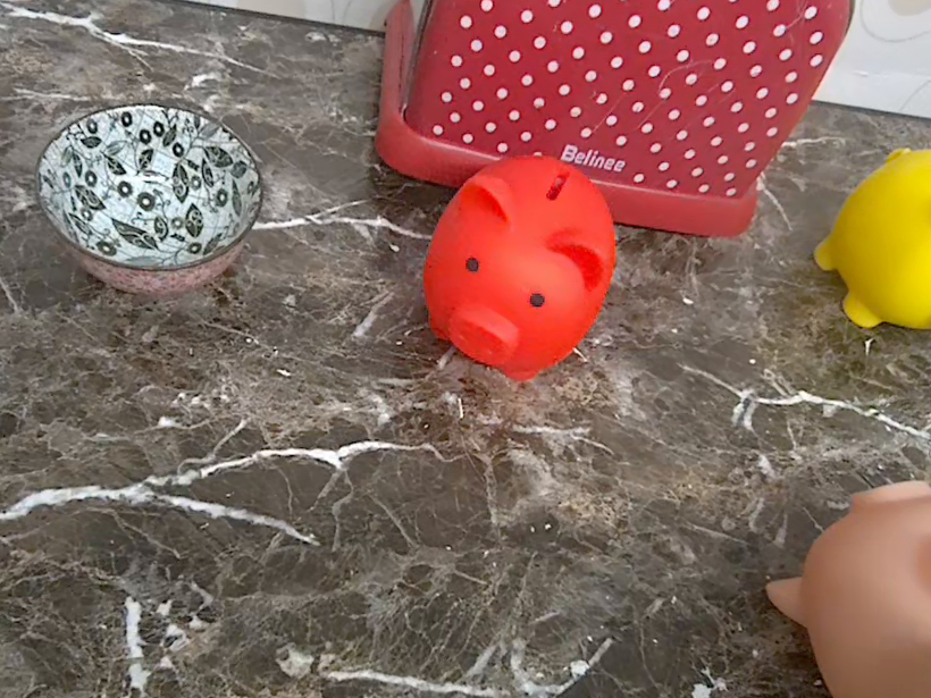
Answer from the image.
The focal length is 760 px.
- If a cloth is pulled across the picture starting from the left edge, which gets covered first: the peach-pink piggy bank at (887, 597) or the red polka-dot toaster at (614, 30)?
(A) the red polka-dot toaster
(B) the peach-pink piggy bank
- A
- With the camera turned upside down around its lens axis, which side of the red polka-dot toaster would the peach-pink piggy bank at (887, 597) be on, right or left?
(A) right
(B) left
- B
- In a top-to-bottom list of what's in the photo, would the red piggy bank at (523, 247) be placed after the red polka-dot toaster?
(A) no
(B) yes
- B
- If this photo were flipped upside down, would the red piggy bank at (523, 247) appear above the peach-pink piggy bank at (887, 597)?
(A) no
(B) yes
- A
